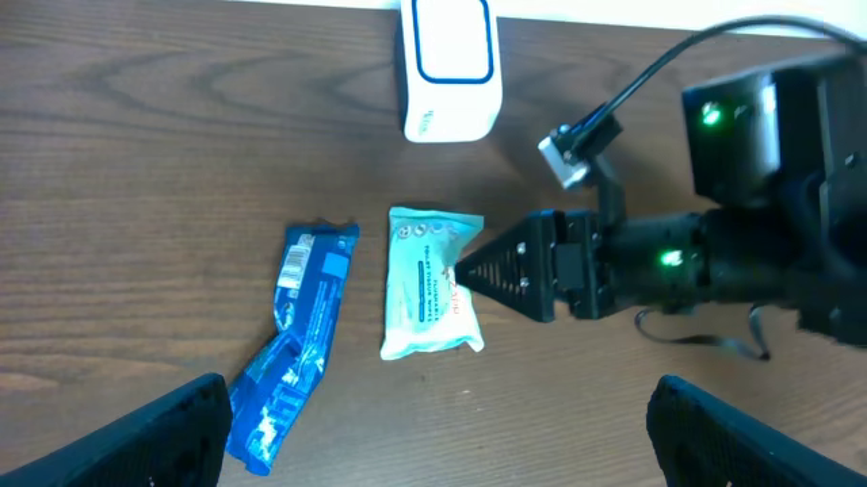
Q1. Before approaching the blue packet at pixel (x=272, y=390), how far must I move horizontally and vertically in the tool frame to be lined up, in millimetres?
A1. 114 millimetres left, then 153 millimetres down.

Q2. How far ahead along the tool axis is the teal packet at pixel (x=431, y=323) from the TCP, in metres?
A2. 0.209 metres.

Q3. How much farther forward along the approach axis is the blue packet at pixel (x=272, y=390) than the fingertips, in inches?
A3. 6.2 inches.

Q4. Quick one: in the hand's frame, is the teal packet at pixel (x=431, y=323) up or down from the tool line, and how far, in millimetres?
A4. 133 millimetres down.

